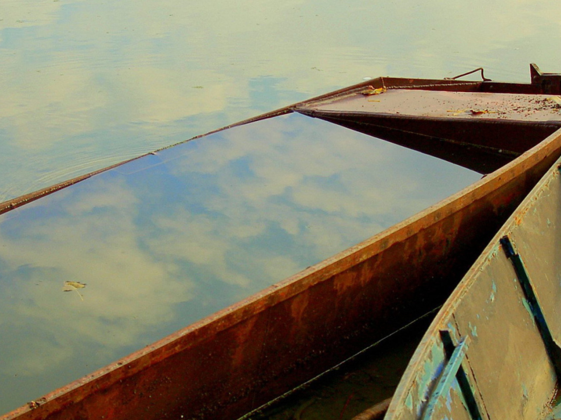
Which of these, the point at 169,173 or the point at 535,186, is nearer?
the point at 535,186

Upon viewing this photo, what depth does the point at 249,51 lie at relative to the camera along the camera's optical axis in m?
11.1

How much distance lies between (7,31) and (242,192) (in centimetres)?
613

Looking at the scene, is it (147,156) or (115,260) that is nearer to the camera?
(115,260)

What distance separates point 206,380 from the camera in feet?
14.1

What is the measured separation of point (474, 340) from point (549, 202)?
155cm

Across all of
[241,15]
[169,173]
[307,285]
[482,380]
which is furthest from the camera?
[241,15]

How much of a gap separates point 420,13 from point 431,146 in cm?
503

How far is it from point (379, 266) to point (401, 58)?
6.35 m

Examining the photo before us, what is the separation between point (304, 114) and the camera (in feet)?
27.5

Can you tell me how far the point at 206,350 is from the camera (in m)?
4.19

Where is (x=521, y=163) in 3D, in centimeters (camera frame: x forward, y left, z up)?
(580, -170, 33)

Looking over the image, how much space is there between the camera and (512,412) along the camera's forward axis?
3.95 metres

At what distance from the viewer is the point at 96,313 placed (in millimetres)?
5669

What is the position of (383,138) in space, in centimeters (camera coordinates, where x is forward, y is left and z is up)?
(795, -100, 69)

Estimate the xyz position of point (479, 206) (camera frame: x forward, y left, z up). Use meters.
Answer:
(5.59, -1.36, 0.03)

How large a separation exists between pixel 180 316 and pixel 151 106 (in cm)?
473

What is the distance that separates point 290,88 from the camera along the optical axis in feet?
33.1

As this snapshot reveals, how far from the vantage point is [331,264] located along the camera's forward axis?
15.3 ft

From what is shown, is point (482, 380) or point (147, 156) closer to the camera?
point (482, 380)

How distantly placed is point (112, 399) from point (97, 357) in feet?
4.85

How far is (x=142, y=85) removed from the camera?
10.2 m

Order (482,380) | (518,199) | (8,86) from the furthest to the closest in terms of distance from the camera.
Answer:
(8,86)
(518,199)
(482,380)
